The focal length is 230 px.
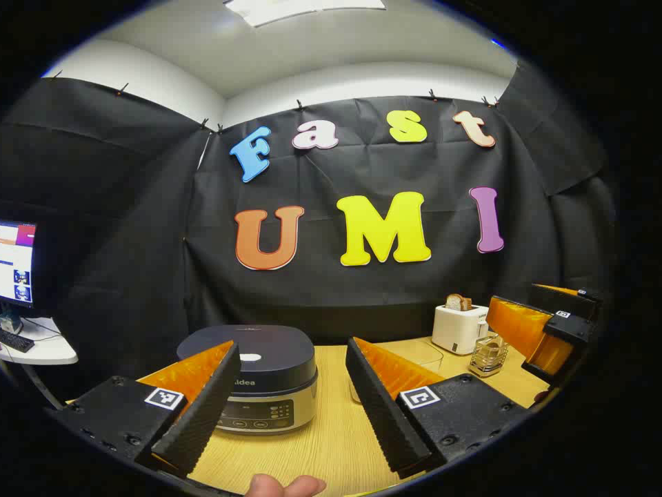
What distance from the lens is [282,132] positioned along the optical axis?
23.02 inches

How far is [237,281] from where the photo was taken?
63.4 cm

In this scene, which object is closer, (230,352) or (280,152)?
(230,352)

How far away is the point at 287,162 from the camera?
0.61 m

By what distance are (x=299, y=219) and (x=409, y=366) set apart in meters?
0.56

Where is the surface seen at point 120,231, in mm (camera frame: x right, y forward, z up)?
(-706, 478, 71)

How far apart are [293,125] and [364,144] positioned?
8.99 inches

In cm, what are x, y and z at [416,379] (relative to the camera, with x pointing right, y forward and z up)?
(4.3, 8.0, -6.8)

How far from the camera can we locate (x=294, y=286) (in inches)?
23.88

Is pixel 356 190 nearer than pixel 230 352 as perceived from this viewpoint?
No

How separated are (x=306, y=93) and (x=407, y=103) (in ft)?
1.15

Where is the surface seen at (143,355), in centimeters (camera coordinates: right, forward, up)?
(-70.3, 50.2, -48.1)

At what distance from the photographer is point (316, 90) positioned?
56.9 cm

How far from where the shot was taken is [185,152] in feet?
2.05

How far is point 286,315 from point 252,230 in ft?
1.03

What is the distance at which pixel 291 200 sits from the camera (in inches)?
24.80

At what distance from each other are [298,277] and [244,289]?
0.603ft

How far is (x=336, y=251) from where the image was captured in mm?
594

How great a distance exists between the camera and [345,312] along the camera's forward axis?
57.5 cm

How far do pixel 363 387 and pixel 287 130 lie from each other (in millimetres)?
713

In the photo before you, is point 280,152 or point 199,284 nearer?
point 280,152
